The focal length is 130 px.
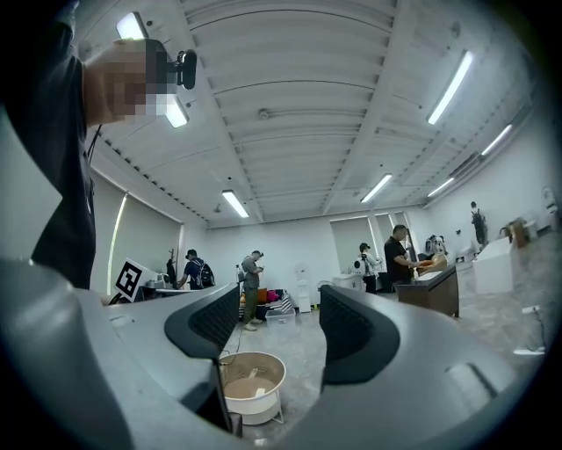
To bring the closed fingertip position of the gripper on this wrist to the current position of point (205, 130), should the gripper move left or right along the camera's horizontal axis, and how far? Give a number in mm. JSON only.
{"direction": "left", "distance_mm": 922}

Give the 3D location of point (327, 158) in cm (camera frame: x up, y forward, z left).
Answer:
(104.7, 204.9, -77.8)

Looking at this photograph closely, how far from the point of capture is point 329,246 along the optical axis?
3.764 metres

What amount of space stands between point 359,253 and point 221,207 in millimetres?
4228

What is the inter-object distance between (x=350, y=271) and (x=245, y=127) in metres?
4.158

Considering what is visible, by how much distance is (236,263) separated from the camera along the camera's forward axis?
3658 mm

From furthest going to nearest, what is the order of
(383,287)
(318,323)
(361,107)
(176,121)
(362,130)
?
(383,287), (318,323), (362,130), (361,107), (176,121)

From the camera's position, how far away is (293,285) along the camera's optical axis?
3398 mm

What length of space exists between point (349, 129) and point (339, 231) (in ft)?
10.076

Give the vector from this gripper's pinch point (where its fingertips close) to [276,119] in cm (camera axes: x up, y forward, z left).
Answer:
(126.6, 124.7, 5.0)

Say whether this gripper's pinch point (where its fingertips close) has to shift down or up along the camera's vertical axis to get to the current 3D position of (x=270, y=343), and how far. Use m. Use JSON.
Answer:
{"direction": "down", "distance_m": 1.896}

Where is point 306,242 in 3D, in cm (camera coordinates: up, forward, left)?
(-63.4, 383.4, -76.5)

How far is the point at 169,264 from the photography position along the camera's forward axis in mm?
2001

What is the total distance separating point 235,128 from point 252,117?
25.8 cm

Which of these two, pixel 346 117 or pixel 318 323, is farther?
pixel 318 323

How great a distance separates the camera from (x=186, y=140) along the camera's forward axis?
54.00 inches

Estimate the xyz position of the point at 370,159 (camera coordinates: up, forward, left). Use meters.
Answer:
(1.146, 2.076, -1.669)

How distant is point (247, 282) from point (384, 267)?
13.244 feet

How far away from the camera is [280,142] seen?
1.698 meters

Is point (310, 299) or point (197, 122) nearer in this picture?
point (197, 122)

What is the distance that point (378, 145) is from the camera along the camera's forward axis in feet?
5.741

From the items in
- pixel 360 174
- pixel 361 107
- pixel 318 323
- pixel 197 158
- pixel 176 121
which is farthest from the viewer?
pixel 360 174

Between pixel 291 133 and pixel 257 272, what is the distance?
8.374 ft

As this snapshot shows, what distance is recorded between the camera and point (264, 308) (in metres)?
2.684

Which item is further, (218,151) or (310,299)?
(310,299)

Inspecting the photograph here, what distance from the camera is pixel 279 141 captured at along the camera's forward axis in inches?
66.22

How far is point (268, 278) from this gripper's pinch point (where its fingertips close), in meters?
3.739
